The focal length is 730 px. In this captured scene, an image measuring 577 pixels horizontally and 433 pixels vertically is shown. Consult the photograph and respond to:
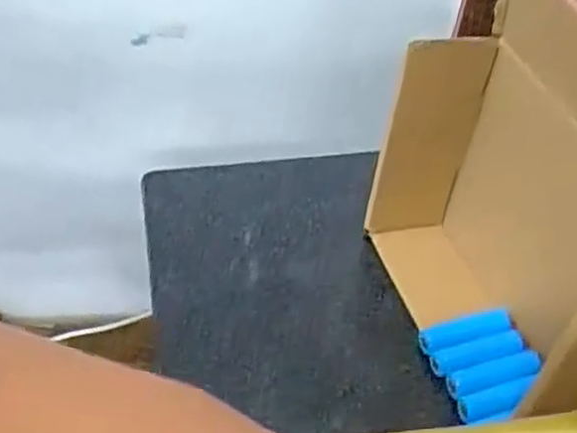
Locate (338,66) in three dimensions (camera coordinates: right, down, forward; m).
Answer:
(0.065, -0.196, 0.953)

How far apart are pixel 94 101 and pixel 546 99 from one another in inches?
18.77

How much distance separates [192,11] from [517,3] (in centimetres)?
49.3

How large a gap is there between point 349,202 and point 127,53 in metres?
0.323

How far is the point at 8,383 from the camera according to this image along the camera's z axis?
20.7cm

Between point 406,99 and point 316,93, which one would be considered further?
point 316,93

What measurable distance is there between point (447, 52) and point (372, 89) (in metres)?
0.652

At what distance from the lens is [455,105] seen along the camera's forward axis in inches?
15.71

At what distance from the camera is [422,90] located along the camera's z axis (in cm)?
38.5

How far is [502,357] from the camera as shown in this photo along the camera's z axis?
38.8 centimetres

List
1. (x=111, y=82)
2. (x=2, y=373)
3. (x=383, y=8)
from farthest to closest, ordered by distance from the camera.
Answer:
(x=383, y=8), (x=111, y=82), (x=2, y=373)

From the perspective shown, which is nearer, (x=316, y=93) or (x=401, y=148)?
(x=401, y=148)

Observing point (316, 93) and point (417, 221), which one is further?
point (316, 93)

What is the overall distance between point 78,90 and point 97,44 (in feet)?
0.205

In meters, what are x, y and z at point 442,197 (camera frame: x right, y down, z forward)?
(0.094, -0.012, 0.448)

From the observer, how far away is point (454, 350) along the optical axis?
388mm

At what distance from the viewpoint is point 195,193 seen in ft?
1.548

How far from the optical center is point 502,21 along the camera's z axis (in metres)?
0.367

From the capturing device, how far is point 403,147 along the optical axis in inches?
16.53

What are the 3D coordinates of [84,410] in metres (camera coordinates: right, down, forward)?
(-0.056, 0.053, 0.201)

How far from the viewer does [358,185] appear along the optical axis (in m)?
0.475

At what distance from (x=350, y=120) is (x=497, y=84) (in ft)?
2.268

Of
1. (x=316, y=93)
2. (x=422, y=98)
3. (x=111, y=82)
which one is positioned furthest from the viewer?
(x=316, y=93)
